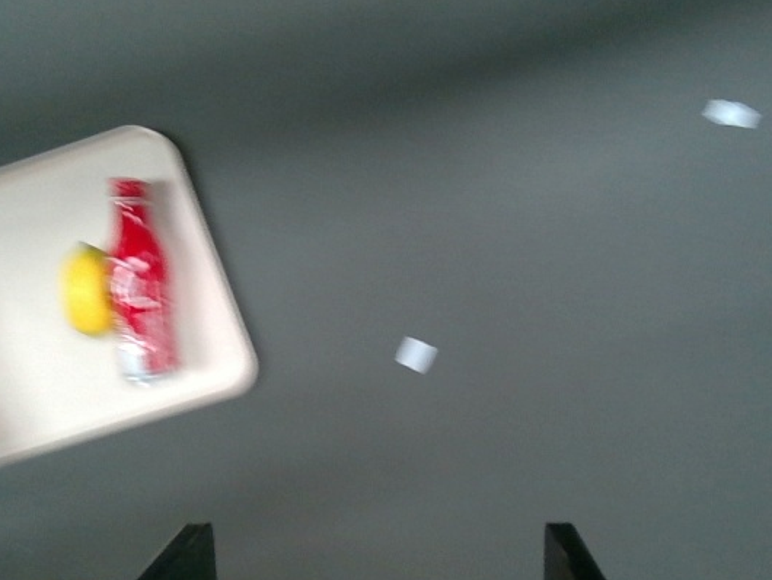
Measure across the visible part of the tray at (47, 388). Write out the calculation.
Actual span ≈ 27.9 cm
Edges: (20, 162), (101, 434)
Apparent span = √((101 − 20)² + (434 − 162)²) = 284 px
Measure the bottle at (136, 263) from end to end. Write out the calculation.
Actual span ≈ 19.6 cm
Edges: (128, 178), (149, 381)
Apparent span = √((149 − 128)² + (381 − 178)²) = 204 px
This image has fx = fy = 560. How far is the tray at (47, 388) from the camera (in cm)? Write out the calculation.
Distance = focal length × actual span ÷ apparent span = 560 × 27.9 ÷ 284 = 55.0 cm
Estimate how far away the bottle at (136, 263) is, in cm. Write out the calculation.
Distance = focal length × actual span ÷ apparent span = 560 × 19.6 ÷ 204 = 53.8 cm
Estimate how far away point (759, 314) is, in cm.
57.3
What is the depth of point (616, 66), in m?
0.523
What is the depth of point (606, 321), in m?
0.571
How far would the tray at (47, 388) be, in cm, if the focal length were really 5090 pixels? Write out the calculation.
Distance = focal length × actual span ÷ apparent span = 5090 × 27.9 ÷ 284 = 500.0 cm
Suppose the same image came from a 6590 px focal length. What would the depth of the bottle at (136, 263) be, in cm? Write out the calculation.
Distance = focal length × actual span ÷ apparent span = 6590 × 19.6 ÷ 204 = 633.2 cm
